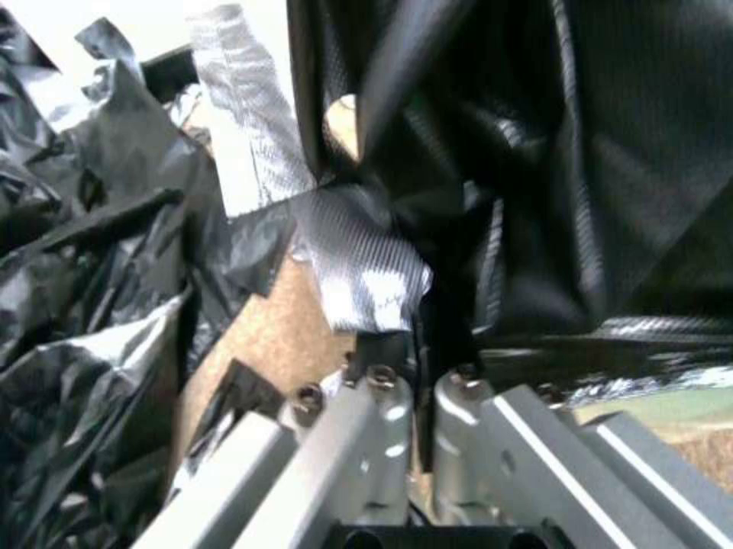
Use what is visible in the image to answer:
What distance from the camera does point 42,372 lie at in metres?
0.268

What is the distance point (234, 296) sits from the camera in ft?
1.247

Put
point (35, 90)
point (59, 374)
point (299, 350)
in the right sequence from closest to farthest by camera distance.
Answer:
point (59, 374) → point (299, 350) → point (35, 90)

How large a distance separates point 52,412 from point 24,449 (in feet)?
0.077

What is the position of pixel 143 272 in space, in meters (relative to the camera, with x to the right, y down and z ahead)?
(-0.209, -0.001, 0.344)

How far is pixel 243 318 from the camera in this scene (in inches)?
14.66

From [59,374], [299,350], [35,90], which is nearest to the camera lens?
[59,374]

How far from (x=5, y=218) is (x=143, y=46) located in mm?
237

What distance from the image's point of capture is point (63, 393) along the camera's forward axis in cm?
26.8

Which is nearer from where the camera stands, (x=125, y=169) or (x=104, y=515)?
(x=104, y=515)

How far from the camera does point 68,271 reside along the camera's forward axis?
0.326 meters

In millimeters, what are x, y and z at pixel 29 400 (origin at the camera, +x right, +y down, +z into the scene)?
(-244, 69, 265)

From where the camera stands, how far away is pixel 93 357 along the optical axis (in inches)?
10.92

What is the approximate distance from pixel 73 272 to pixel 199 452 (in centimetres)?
18.4

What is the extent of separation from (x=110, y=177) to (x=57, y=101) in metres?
0.129

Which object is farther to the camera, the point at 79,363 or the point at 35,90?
the point at 35,90

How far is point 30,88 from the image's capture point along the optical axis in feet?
1.504

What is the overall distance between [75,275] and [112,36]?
11.02 inches

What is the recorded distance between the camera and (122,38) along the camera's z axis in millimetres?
478

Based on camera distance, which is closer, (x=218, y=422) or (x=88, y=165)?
(x=218, y=422)

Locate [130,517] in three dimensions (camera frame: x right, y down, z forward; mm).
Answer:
(-183, 141, 284)

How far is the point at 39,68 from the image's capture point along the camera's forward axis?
477 millimetres

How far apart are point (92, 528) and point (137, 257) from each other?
0.574 feet
